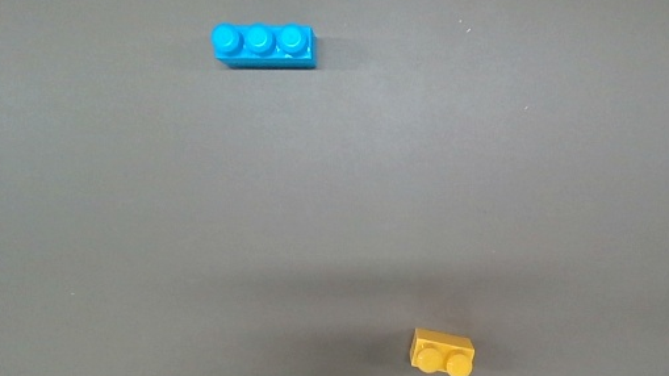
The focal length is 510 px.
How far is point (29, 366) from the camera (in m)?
0.562
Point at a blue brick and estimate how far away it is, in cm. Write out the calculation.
Pixel: (260, 45)
Endpoints: (213, 46), (314, 46)
Apparent span = 314 − 213 = 101 px
Real span ≈ 9.5 cm
Depth = focal length × real span / apparent span = 510 × 9.5 / 101 = 48.0 cm
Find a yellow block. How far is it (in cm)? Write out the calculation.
Pixel: (435, 350)
Endpoints: (412, 348), (472, 360)
Apparent span = √((472 − 412)² + (360 − 348)²) = 61 px
Real span ≈ 6.3 cm
Depth = focal length × real span / apparent span = 510 × 6.3 / 61 = 52.7 cm
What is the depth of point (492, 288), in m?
0.561
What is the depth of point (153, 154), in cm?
53.8
